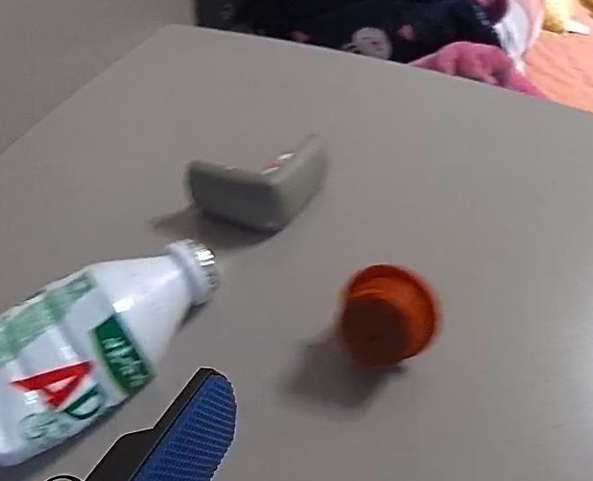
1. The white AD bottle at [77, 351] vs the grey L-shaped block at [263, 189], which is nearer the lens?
The white AD bottle.
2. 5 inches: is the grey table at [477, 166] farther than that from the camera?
Yes.
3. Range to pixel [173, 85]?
17.2 inches.
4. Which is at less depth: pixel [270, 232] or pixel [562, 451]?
Pixel [562, 451].
